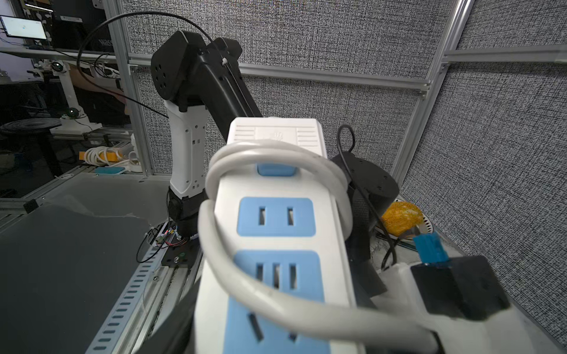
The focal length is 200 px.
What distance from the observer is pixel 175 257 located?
0.476 metres

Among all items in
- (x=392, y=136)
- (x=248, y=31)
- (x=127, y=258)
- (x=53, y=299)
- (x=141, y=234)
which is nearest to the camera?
(x=53, y=299)

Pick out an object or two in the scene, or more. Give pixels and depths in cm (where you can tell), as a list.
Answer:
- strip (276, 214): 8.7 cm
- cord (269, 149)

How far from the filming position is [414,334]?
6.1 centimetres

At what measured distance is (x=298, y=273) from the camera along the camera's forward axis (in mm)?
74

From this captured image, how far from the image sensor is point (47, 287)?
0.398 m

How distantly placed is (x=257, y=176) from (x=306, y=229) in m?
0.034

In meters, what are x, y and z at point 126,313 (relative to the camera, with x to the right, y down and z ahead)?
(-0.281, 0.248, 0.371)

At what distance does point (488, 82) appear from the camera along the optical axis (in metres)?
0.552

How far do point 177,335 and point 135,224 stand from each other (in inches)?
25.00

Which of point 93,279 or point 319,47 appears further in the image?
point 319,47

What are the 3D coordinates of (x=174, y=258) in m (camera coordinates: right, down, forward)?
(-0.245, 0.193, 0.474)

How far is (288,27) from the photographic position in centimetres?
64.6

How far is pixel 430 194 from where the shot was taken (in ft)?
2.352

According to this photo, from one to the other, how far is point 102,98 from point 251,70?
1055mm

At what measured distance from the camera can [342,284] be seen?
7.1 cm

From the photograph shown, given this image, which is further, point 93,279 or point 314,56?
point 314,56

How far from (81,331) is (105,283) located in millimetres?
88
